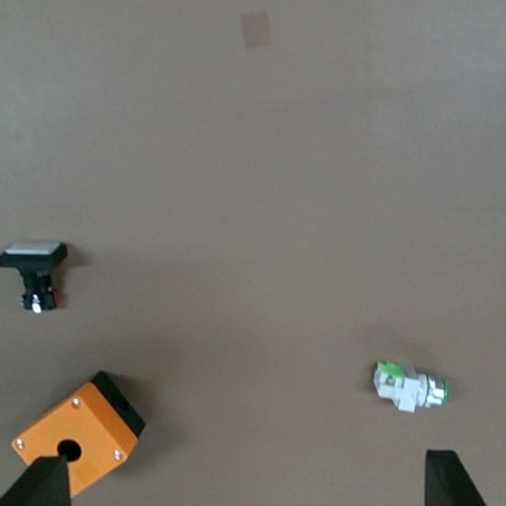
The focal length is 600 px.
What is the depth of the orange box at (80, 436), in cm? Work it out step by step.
True size ≈ 7.1 cm
Opposite edges: (57, 407), (107, 472)
Apparent size = sqrt((107 - 57)^2 + (472 - 407)^2) = 82 px
Depth = focal length * true size / apparent size = 600 * 7.1 / 82 = 52.0 cm
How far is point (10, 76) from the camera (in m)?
0.53
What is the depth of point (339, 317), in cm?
55.5
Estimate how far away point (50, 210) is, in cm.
54.4
